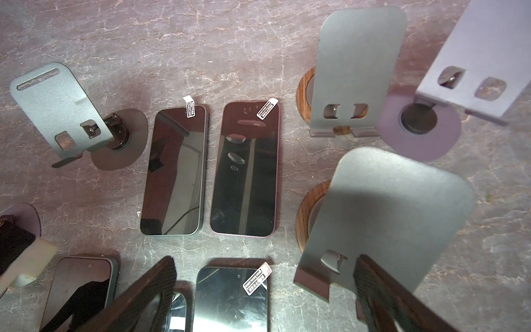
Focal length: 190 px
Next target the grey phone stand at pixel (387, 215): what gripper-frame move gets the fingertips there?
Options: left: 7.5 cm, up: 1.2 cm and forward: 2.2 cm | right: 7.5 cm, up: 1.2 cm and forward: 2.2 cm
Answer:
right: 7.5 cm, up: 1.2 cm and forward: 2.2 cm
